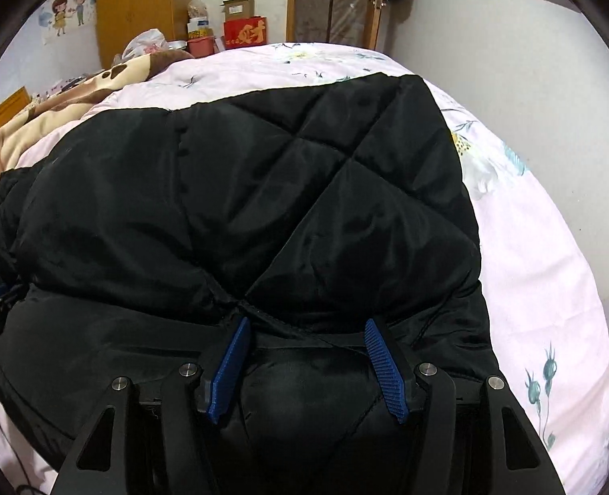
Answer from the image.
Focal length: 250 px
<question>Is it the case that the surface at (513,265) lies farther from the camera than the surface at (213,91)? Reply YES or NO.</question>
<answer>NO</answer>
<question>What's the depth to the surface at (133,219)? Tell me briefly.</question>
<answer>It's about 104 mm away.</answer>
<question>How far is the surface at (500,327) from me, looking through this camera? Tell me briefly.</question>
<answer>125 mm.</answer>
